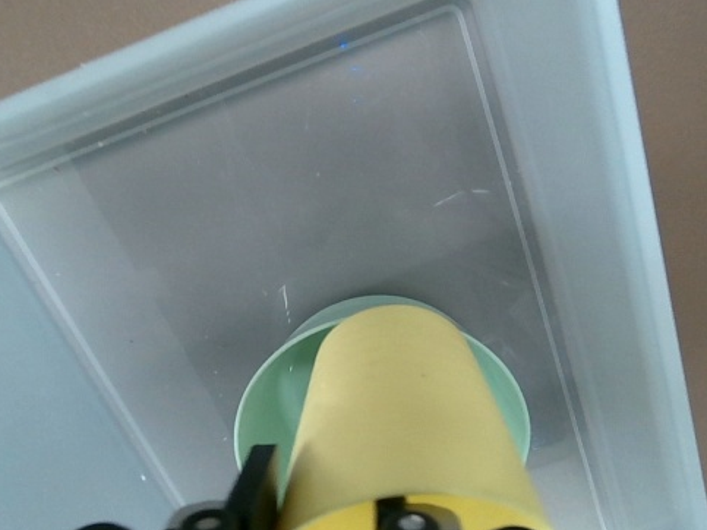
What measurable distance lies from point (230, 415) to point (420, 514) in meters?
0.181

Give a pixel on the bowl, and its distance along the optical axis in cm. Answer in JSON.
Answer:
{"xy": [265, 397], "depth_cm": 25.2}

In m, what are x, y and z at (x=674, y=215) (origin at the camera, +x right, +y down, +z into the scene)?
(0.138, -0.021, 0.241)

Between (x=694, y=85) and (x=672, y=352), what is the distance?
4.84 inches

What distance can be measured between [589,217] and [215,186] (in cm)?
16.0

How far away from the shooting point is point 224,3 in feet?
0.697

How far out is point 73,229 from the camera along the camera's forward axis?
0.248 m

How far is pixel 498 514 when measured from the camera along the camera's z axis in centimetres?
13.7

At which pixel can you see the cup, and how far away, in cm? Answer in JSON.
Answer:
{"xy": [393, 406], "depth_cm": 15.7}

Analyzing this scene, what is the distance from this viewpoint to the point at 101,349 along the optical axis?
0.892ft

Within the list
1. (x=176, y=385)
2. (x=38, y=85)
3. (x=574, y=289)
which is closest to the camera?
(x=38, y=85)

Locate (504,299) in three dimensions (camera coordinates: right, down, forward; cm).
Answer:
(6.9, 1.6, 25.8)

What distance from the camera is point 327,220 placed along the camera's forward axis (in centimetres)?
24.5

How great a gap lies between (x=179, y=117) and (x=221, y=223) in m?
0.047

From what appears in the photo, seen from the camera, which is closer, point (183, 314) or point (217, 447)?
point (183, 314)

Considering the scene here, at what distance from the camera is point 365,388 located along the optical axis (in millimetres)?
168

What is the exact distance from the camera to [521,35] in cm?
21.5

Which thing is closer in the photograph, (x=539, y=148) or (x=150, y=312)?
(x=539, y=148)

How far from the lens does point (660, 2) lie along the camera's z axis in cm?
20.9
